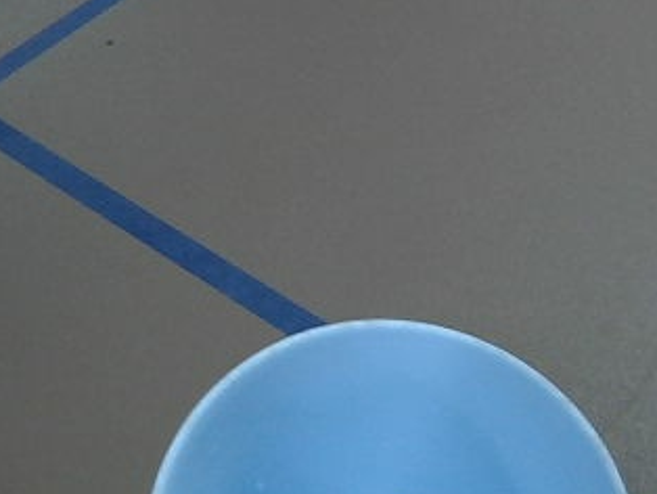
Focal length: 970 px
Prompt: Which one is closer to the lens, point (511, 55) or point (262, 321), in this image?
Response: Point (262, 321)

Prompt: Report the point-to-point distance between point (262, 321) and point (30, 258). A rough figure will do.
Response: 0.08 m

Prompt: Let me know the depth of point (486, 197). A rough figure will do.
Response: 0.31 m

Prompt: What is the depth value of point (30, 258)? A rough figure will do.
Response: 0.29 m

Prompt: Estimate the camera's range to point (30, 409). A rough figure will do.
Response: 0.26 m

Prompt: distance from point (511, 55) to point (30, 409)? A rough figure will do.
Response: 0.21 m

